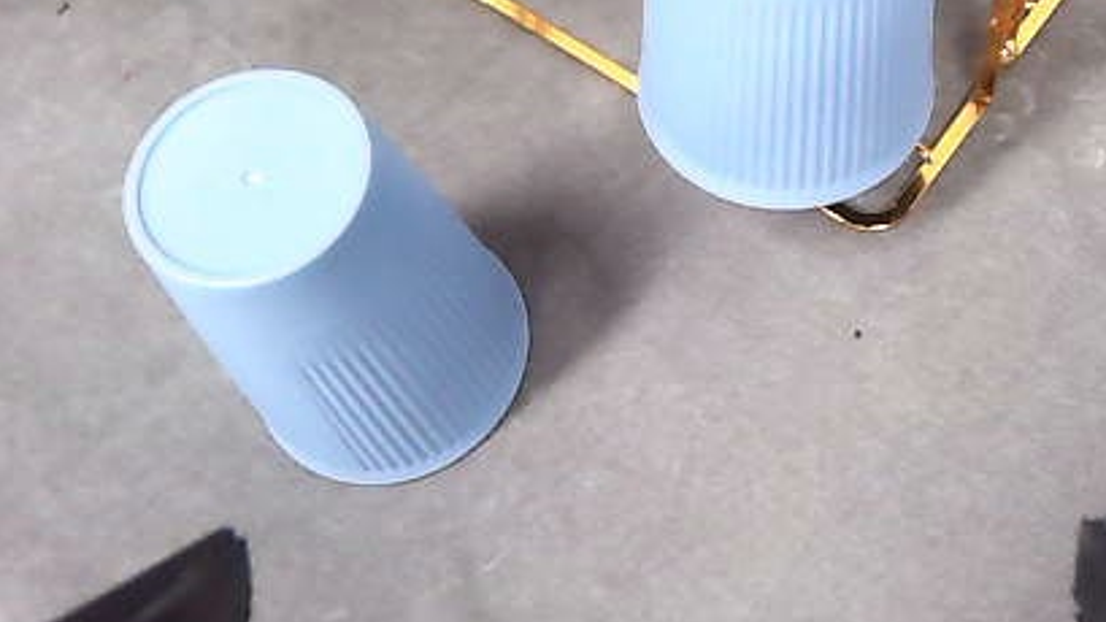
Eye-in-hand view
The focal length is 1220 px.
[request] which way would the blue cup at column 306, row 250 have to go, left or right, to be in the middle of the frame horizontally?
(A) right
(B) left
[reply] A
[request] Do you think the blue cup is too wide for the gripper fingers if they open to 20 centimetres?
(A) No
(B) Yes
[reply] A
